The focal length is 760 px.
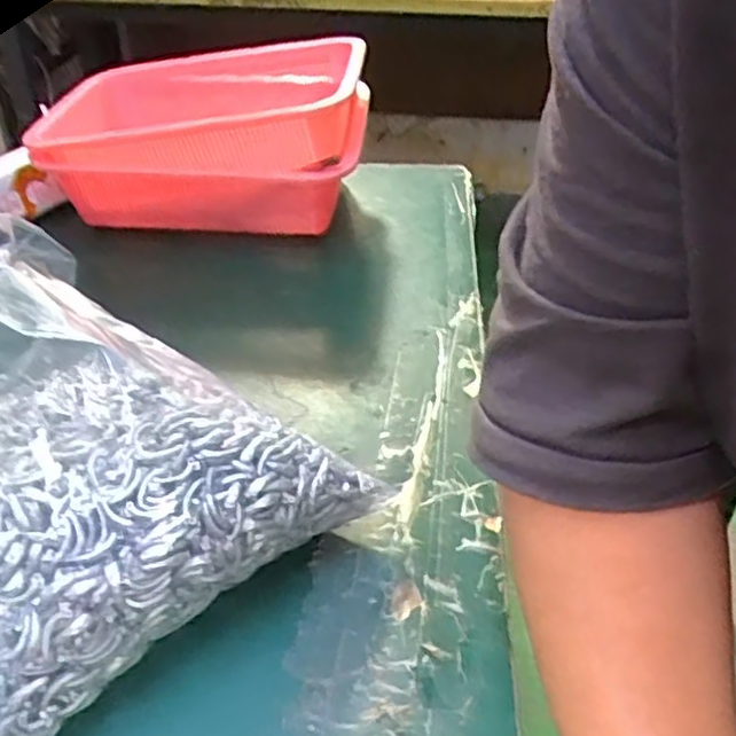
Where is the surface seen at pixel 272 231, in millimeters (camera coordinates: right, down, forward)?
(-80, -114, 635)

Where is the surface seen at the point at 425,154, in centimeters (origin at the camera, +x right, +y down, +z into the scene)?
(17.1, -63.0, 224.0)

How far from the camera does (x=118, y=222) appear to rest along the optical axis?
628 millimetres

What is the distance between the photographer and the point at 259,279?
0.588m

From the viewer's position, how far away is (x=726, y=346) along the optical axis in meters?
0.230

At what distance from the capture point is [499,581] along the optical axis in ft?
1.208

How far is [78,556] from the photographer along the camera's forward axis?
0.294 m

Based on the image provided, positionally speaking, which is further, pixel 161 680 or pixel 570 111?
pixel 161 680

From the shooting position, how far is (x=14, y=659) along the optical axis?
286mm

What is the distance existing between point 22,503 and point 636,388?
0.234 metres

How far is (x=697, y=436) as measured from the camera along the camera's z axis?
0.896 feet

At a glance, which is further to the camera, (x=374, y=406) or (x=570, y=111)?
(x=374, y=406)

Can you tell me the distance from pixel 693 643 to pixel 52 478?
9.88 inches

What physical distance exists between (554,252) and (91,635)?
8.82 inches

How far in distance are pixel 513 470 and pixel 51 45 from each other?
1412 mm

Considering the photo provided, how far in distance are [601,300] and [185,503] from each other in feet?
0.594

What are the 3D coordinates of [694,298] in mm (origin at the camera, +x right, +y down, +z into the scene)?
(99, -21, 230)

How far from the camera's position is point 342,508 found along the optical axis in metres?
0.361

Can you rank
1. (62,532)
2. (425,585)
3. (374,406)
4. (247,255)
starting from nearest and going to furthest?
(62,532), (425,585), (374,406), (247,255)

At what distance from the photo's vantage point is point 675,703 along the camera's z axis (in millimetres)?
258

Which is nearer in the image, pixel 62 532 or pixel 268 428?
pixel 62 532

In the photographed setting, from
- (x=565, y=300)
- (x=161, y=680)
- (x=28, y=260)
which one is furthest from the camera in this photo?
(x=28, y=260)

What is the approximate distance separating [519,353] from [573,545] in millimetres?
72
